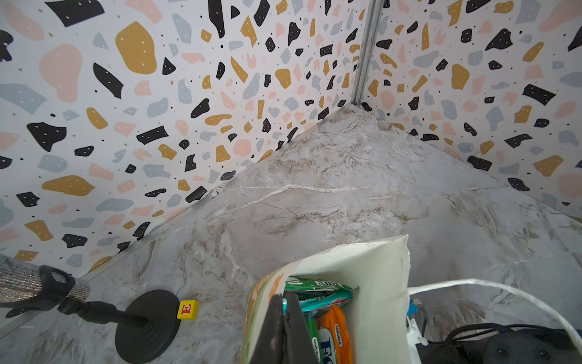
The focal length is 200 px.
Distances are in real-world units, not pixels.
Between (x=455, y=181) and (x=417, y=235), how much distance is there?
20.8 centimetres

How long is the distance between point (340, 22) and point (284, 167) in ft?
1.321

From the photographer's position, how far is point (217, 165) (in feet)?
1.832

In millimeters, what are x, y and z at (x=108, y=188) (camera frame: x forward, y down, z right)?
(409, -8, -360)

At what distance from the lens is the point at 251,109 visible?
0.529 meters

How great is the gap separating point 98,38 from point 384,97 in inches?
30.06

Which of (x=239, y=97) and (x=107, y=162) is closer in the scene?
(x=107, y=162)

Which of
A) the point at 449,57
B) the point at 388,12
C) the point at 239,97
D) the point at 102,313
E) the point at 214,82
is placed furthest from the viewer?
the point at 388,12

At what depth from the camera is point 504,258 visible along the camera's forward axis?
42.5 centimetres

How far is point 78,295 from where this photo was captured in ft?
0.889

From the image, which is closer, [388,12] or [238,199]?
[238,199]

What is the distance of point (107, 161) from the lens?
1.256ft

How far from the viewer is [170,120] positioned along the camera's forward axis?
416mm

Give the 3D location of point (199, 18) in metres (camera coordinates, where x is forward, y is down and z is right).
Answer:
(0.357, -0.284, -0.154)

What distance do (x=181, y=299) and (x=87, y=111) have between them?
13.98 inches

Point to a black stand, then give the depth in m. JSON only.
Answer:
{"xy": [144, 325], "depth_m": 0.374}

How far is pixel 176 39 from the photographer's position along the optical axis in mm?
352

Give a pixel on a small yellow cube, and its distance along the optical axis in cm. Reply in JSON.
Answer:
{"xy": [187, 310], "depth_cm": 38.9}

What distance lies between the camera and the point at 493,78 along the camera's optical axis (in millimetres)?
500
